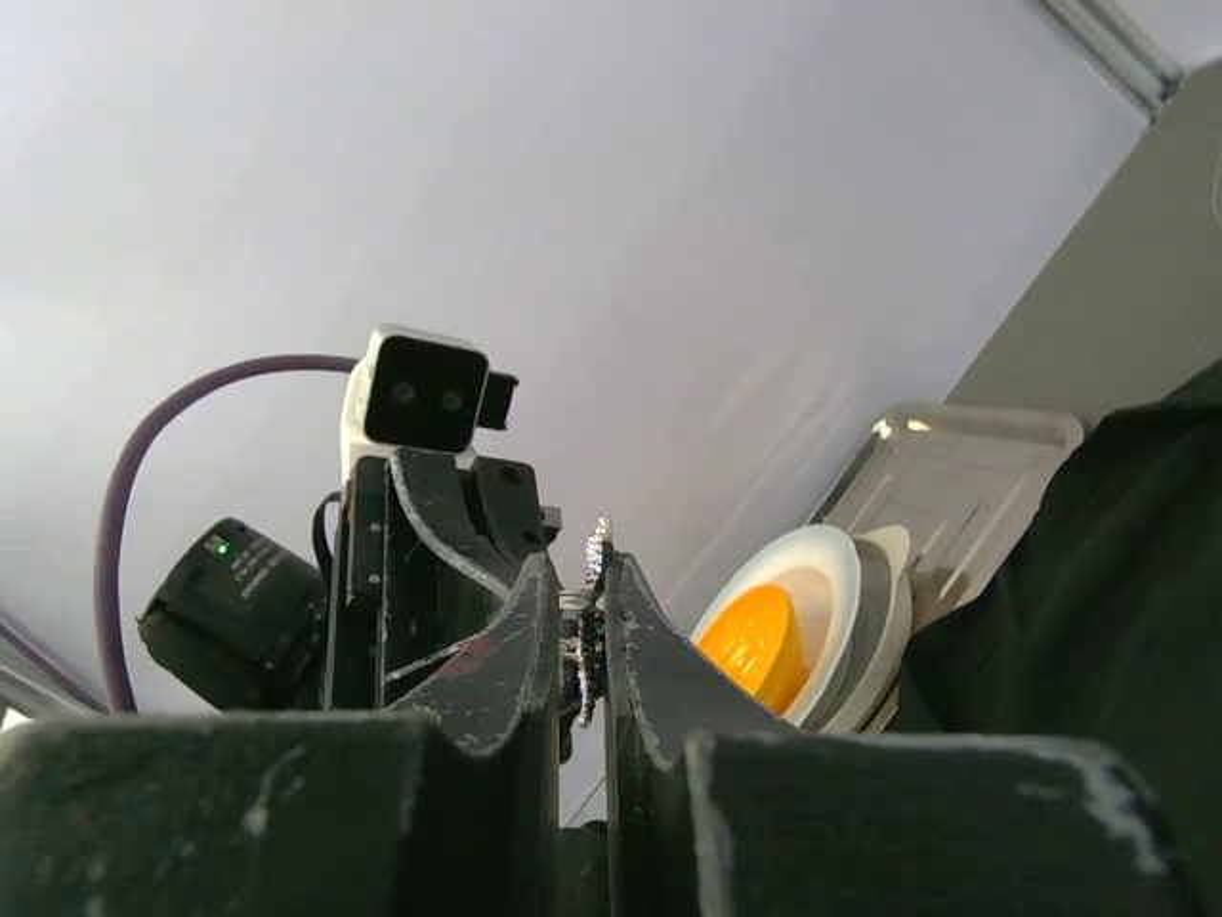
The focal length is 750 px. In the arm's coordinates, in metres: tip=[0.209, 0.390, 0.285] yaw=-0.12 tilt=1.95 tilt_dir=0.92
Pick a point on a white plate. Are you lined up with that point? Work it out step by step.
White plate: at (821, 549)
Spot straight below the gripper: below the image
Gap right in the image ≈ 0.002 m
Gap up in the image ≈ 0.370 m
Image right, in the arm's axes = (cos(yaw), sin(yaw)) = (cos(-0.12), sin(-0.12)) = (0.993, -0.120)
Image up, in the arm's axes = (-sin(yaw), cos(yaw)) = (0.120, 0.993)
Move = gap right × image right + gap up × image up = 0.002 × (0.993, -0.120) + 0.370 × (0.120, 0.993) = (0.046, 0.367) m
Goal = tip + move = (0.209, 0.390) + (0.046, 0.367) = (0.255, 0.757) m
Distance to move = √(0.046² + 0.367²) = 0.370 m
Lined up (within 0.02 m)? 0.370 ≥ 0.02, so no
